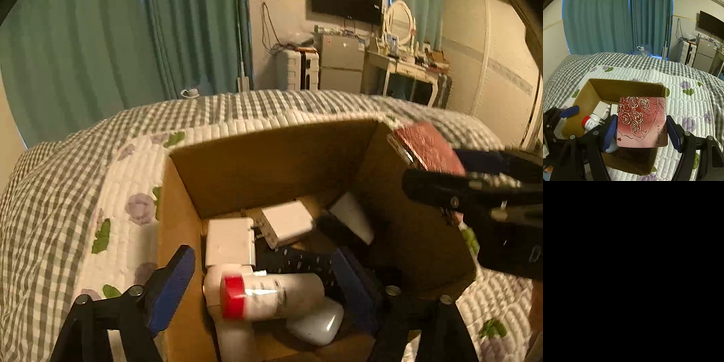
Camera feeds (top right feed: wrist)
### dist the surface at (650, 80) to the quilted floral bedspread near (697, 100)? Reply in plain English.
It's about 19.3 cm.

### Figure out whether the surface at (619, 74) or the quilted floral bedspread near (697, 100) is nearer the camera. Reply in plain English.
The closer one is the quilted floral bedspread near (697, 100).

### The surface at (595, 124) — depth? Reply in plain English.
The depth is 21.1 cm.

